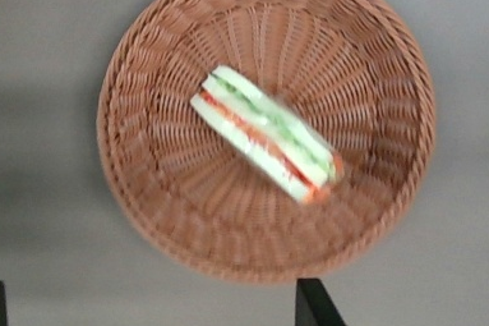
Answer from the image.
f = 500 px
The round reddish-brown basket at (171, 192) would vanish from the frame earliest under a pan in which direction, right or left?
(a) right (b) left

a

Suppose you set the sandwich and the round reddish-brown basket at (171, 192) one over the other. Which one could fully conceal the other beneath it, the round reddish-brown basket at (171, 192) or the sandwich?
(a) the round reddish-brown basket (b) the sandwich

a

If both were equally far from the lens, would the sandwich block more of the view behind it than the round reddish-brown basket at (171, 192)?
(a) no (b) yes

a

